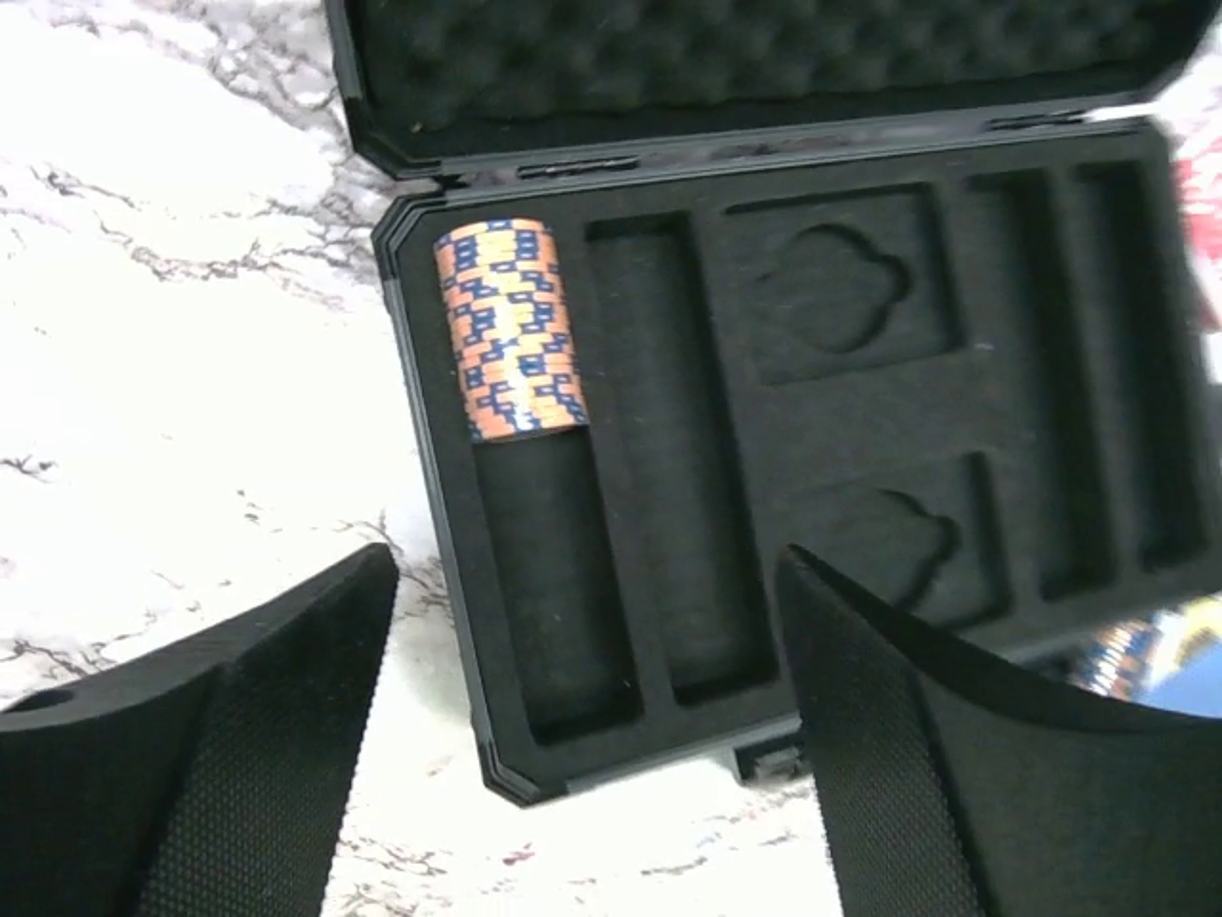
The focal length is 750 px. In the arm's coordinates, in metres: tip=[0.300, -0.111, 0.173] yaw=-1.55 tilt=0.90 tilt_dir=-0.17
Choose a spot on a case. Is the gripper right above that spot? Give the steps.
Case: at (884, 316)
Going straight down, the gripper lands at: (515, 521)
Error right in the image: about 0.149 m
Error up in the image: about 0.081 m
Image right, in the arm's axes = (cos(yaw), sin(yaw)) = (cos(-1.55), sin(-1.55)) = (0.021, -1.000)
Image up, in the arm's axes = (-sin(yaw), cos(yaw)) = (1.000, 0.021)
Move = error right * image right + error up * image up = 0.149 * (0.021, -1.000) + 0.081 * (1.000, 0.021) = (0.084, -0.147) m
Target = tip + move = (0.300, -0.111) + (0.084, -0.147) = (0.384, -0.258) m
Length of the move = sqrt(0.084^2 + (-0.147)^2) = 0.169 m
Lined up (within 0.02 m)? 0.169 >= 0.02, so no
